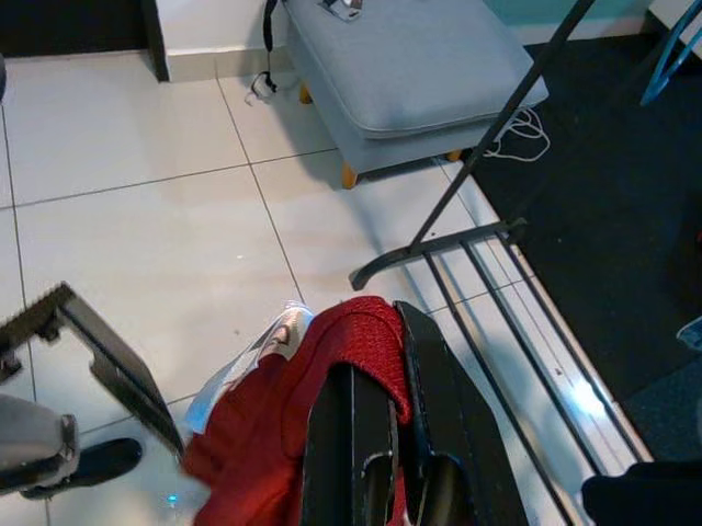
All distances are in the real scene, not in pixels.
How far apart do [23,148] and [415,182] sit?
0.972 m

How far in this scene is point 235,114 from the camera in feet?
3.996

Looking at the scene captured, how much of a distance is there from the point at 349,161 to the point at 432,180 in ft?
1.071

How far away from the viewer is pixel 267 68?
51.08 inches

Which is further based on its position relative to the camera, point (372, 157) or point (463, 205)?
point (463, 205)

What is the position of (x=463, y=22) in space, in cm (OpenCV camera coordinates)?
(26.5, -55.6, 103.9)

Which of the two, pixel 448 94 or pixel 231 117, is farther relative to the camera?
pixel 231 117

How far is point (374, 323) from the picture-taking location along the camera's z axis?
0.274 feet

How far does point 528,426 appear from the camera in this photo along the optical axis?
964 mm

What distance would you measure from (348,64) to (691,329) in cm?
73.9

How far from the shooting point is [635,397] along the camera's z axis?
1.027 metres

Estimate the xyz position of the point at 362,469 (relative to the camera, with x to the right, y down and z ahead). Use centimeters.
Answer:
(0.2, 3.0, 6.2)

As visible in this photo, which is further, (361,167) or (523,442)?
(361,167)

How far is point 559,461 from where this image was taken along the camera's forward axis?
939 millimetres

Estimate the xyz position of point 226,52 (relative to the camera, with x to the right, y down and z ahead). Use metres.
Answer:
(-0.345, -0.567, 1.212)

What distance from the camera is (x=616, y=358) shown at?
1.066 m

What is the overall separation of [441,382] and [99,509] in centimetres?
90.5

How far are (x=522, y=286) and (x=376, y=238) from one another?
39.2cm

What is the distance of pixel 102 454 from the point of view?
76.7cm

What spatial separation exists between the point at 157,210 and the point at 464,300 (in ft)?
2.511

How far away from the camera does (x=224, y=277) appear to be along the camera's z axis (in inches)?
38.98
